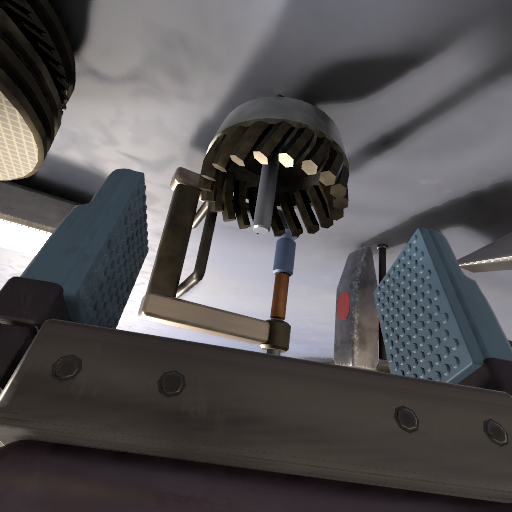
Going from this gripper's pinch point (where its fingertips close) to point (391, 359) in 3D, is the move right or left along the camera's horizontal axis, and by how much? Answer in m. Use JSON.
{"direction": "right", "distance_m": 0.041}

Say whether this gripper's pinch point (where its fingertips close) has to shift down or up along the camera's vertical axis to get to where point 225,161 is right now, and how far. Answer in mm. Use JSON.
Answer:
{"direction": "up", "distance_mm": 32}

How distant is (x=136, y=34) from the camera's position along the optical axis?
157 millimetres

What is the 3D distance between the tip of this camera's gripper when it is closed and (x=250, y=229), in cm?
18.9

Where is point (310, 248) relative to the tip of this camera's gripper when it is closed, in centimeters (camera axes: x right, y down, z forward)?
(4.6, -0.1, 20.7)

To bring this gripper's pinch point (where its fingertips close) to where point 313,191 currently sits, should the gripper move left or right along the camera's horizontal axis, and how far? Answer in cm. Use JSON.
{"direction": "right", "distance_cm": 2.3}

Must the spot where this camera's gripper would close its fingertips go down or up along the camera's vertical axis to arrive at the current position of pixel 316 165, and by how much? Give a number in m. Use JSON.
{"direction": "up", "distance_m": 0.028}

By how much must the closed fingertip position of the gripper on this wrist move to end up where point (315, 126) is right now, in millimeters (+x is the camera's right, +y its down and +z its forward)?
(17, -46, 7)

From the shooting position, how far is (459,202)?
238 millimetres

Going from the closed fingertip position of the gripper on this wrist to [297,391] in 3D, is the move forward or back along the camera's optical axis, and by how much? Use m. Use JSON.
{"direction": "back", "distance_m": 0.067}

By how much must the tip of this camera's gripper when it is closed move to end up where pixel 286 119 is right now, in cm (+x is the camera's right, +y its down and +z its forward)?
(0.5, -4.7, 0.4)

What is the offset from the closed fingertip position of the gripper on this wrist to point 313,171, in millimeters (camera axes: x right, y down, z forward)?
(16, -27, 3)

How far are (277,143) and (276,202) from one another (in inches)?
2.55

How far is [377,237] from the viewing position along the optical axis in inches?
11.79

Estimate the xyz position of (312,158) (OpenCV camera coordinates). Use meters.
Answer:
(0.021, -0.037, 0.132)

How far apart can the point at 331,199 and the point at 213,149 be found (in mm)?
61

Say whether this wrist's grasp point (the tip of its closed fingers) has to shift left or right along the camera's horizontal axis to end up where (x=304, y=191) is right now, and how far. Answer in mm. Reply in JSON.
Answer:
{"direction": "right", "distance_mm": 20}

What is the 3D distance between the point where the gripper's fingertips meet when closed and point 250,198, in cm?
6.5

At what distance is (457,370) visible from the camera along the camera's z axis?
0.295ft

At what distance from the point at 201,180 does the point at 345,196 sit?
64mm
